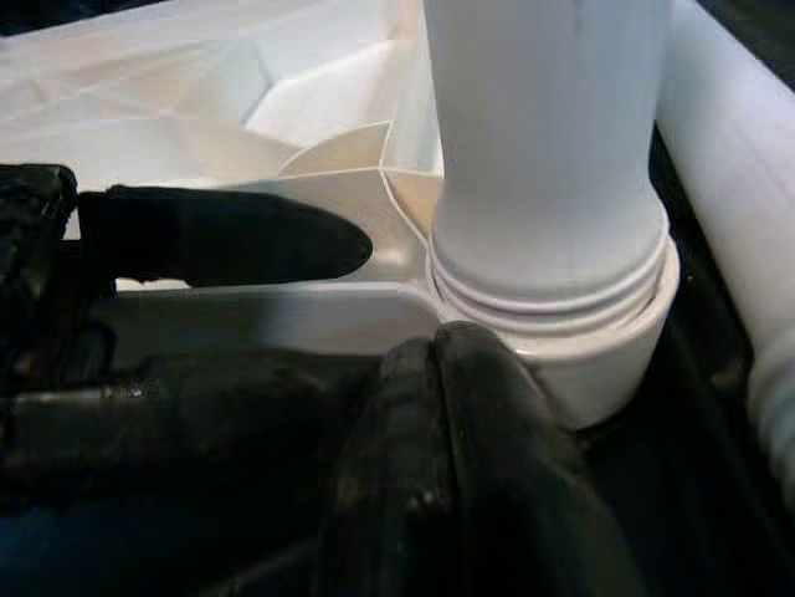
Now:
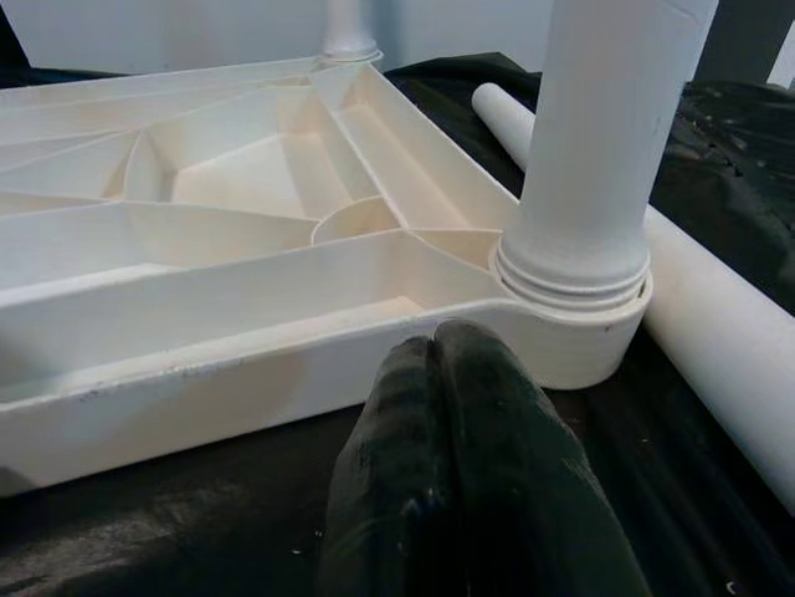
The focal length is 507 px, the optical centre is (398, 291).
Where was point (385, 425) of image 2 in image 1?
on the gripper
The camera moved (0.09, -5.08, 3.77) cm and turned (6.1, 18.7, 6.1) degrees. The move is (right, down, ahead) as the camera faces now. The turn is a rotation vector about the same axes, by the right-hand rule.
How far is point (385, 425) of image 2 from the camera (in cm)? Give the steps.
Same point in image 1: it moves with the camera, so can't triangulate
Depth ≈ 6.5 cm
